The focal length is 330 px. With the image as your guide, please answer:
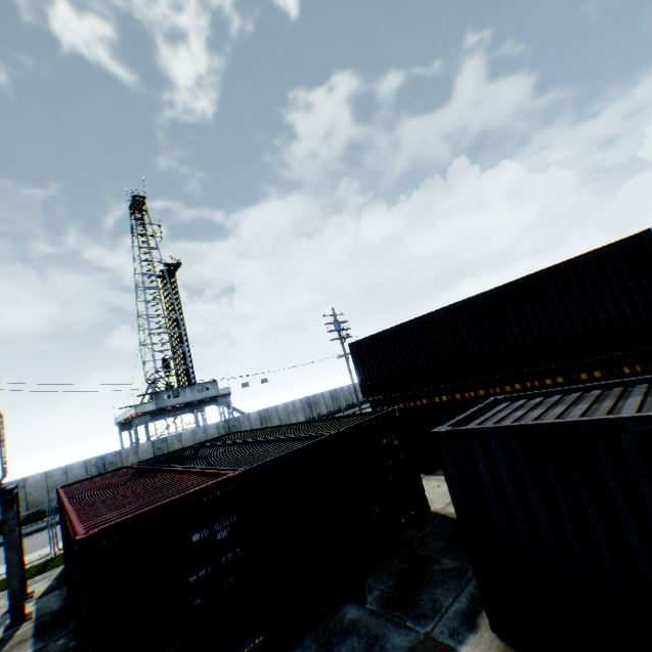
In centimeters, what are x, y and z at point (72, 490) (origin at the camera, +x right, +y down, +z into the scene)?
(-927, 612, 1188)

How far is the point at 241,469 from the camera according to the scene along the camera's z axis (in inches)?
261

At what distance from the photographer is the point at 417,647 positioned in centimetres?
499

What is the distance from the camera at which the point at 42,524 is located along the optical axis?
22.6 meters

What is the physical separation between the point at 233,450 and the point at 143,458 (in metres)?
23.8

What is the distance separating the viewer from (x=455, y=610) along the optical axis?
18.0ft

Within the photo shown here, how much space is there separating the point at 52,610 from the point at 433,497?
11659 mm

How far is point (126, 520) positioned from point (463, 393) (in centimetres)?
1058

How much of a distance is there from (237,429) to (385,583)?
30947 millimetres

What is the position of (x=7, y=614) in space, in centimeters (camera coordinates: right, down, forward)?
(-976, 893, 994)

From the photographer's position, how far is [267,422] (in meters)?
37.4

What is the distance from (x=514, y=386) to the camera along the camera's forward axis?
10.6 meters

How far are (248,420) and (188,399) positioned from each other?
22.9ft

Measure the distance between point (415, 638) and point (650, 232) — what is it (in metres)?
11.1

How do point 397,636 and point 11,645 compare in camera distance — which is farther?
point 11,645

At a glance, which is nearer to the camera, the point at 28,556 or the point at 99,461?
the point at 28,556

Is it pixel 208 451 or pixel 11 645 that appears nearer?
pixel 11 645

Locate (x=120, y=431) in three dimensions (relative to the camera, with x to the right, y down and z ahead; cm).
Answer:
(-2556, 1346, 4050)

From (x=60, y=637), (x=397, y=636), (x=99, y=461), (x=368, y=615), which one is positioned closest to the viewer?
(x=397, y=636)

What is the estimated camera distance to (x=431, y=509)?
371 inches

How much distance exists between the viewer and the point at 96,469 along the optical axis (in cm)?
2679

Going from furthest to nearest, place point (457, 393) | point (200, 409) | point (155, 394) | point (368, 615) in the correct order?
1. point (200, 409)
2. point (155, 394)
3. point (457, 393)
4. point (368, 615)

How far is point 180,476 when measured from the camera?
27.8 ft
